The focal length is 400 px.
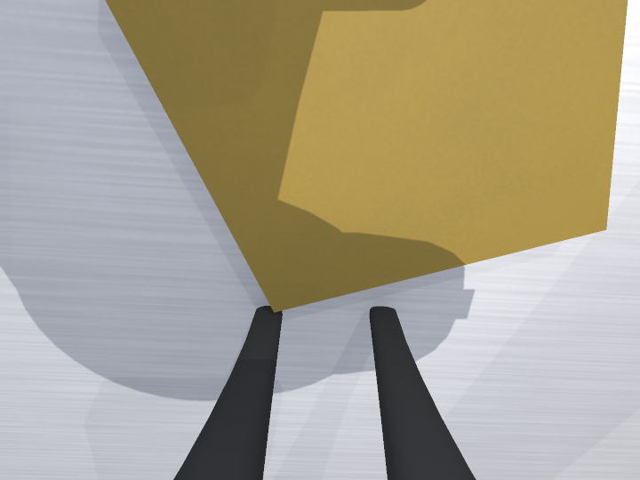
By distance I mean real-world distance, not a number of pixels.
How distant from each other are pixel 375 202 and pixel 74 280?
7.2 cm

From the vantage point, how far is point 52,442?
0.432 feet

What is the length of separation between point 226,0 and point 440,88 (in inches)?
1.35

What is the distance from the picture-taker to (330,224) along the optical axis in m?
0.077

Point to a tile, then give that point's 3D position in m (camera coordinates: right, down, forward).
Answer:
(388, 128), at (0.011, -0.019, 0.066)

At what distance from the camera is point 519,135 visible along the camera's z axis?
0.221 ft

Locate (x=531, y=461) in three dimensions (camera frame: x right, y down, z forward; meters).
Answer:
(0.075, 0.079, 0.142)

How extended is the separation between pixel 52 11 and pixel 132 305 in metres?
0.063

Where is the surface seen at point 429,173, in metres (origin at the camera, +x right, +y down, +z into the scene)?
(0.020, -0.012, 0.071)

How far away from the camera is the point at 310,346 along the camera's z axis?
10.7cm

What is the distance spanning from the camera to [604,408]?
12.4 centimetres

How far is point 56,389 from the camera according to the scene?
11.6 cm

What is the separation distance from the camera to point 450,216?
0.076m

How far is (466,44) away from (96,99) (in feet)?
0.204

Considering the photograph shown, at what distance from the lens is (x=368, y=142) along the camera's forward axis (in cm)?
6.8
